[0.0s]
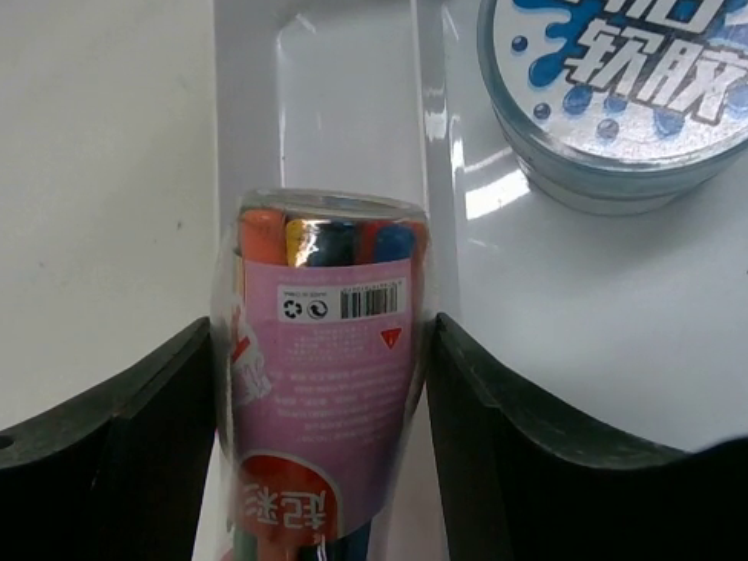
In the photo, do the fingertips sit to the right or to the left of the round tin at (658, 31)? left
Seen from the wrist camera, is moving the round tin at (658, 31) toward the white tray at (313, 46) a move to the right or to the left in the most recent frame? left
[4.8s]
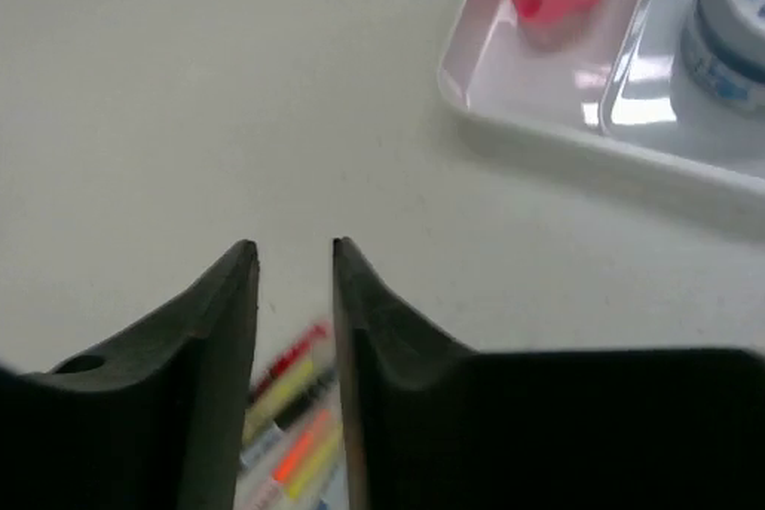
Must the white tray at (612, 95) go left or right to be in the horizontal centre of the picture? left
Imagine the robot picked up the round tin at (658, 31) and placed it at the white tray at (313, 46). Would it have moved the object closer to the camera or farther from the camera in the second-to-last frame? farther
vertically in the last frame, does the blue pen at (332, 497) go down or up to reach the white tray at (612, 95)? up
